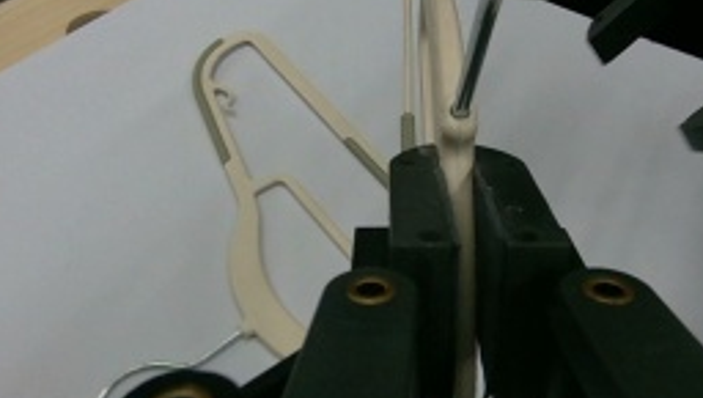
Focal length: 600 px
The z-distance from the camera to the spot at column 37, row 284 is 0.323 m.
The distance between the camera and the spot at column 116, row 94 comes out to 0.412 m.
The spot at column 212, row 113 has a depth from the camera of 0.401 m.
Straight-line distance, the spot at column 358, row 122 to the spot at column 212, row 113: 0.097 m.
